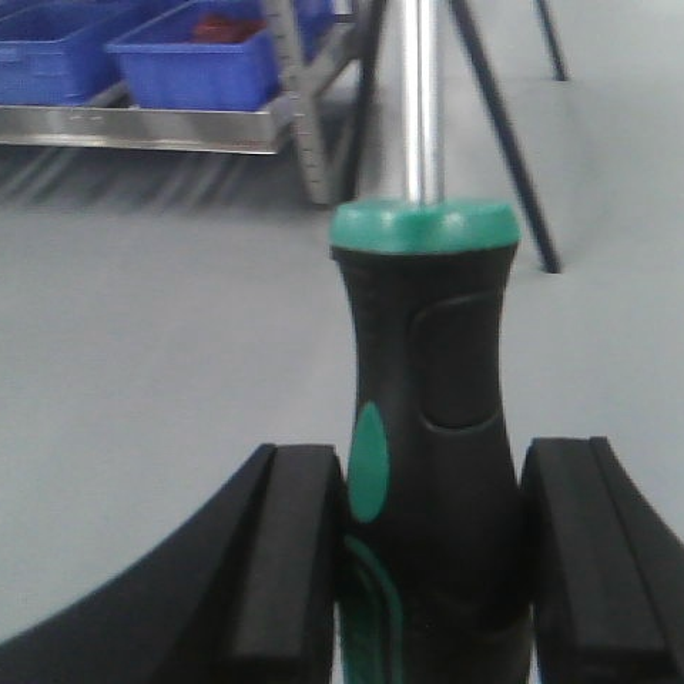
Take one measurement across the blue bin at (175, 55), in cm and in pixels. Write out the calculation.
Real span ≈ 35.8 cm
Edges: (114, 55), (272, 55)
Span in pixels = 272 - 114 = 158 px
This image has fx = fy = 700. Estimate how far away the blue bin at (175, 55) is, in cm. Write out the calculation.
Depth = focal length · real span / span in pixels = 700 · 35.8 / 158 = 158.6 cm
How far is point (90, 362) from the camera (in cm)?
158.9
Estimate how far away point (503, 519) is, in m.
0.110
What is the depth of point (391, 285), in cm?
10.1
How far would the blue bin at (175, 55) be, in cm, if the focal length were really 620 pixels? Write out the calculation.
Depth = focal length · real span / span in pixels = 620 · 35.8 / 158 = 140.5 cm
